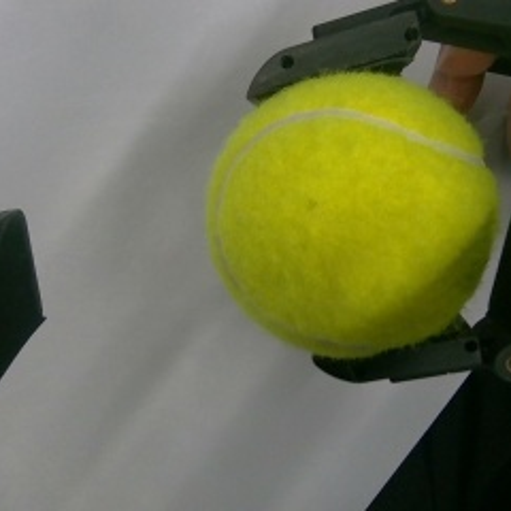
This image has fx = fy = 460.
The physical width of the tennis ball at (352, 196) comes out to 6.1 centimeters.
